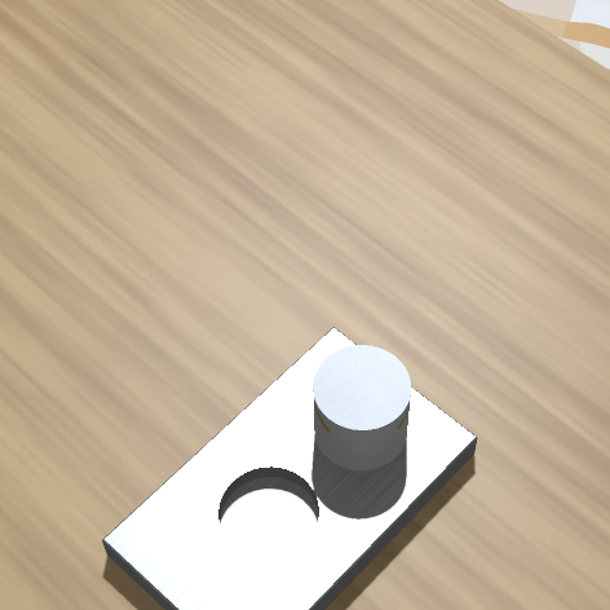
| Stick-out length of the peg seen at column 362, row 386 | 2 centimeters |
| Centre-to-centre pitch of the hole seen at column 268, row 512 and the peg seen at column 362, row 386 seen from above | 4 centimeters |
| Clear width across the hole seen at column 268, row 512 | 3 centimeters |
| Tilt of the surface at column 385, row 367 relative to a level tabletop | 0 deg |
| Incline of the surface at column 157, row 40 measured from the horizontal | 0 deg |
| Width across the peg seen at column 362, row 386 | 3 centimeters |
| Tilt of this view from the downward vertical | 34 deg |
